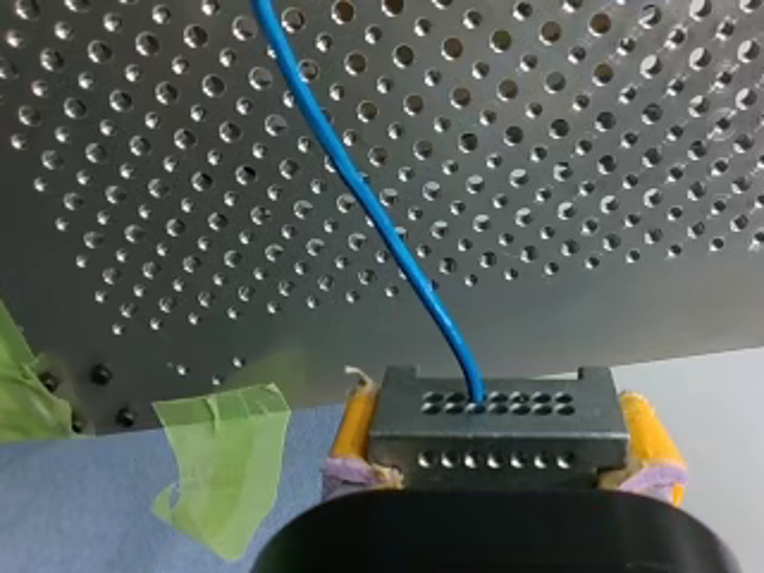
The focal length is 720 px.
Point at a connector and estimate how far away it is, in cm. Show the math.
Location: (488, 423)
Edge pixels: (371, 426), (629, 429)
Size in pixels = sqrt((629 - 371)^2 + (429 - 426)^2) = 258 px
Actual size: about 4.0 cm
Depth = focal length * actual size / size in pixels = 720 * 4.0 / 258 = 11.2 cm
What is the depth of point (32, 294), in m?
0.35
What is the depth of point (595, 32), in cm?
29.1
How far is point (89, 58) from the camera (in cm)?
29.1
